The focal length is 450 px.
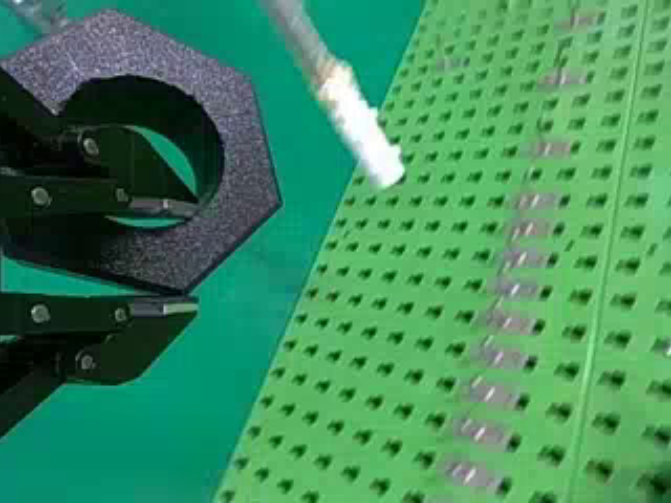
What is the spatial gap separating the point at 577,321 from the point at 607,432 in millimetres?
135

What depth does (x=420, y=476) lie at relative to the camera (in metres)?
0.561

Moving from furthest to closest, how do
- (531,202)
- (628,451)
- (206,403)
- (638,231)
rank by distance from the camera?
(206,403) → (531,202) → (638,231) → (628,451)

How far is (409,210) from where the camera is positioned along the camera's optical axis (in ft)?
2.614

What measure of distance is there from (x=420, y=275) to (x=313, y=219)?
0.247 metres

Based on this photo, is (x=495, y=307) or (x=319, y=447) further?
(x=319, y=447)

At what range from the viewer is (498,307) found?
614 millimetres

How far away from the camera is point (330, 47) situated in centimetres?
87.6

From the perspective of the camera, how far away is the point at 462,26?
98.4 centimetres

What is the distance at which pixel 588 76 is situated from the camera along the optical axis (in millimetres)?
723

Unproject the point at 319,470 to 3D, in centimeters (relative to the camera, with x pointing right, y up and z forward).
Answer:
(-2.1, -31.3, 64.5)

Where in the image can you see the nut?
(246, 147)

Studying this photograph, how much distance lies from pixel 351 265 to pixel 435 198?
0.189 m

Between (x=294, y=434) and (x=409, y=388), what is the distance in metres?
0.202

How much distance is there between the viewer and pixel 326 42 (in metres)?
0.866

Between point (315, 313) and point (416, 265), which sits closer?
point (416, 265)

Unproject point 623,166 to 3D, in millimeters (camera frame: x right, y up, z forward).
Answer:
(412, 122, 608)

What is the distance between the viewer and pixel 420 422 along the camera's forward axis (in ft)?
1.956
